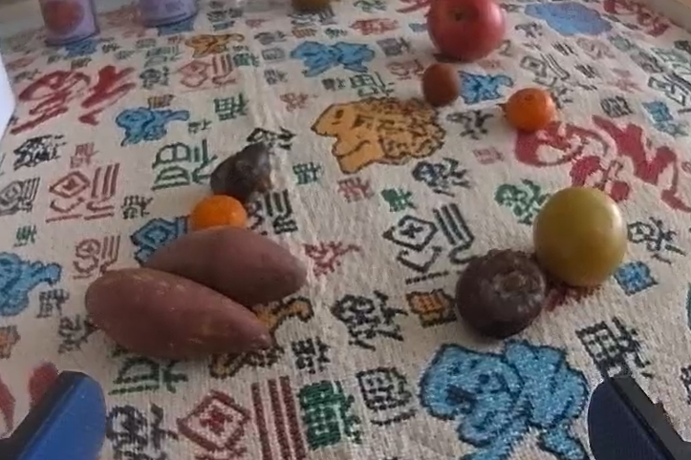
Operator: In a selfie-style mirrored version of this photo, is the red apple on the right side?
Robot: No.
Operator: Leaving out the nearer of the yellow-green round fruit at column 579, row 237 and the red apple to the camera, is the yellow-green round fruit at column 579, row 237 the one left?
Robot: No.
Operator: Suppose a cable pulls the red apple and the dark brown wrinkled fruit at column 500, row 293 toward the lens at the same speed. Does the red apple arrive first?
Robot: No.
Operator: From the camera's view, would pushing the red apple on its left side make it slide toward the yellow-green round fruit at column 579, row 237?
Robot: Yes.
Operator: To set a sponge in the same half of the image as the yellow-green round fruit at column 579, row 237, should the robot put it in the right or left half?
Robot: Right.
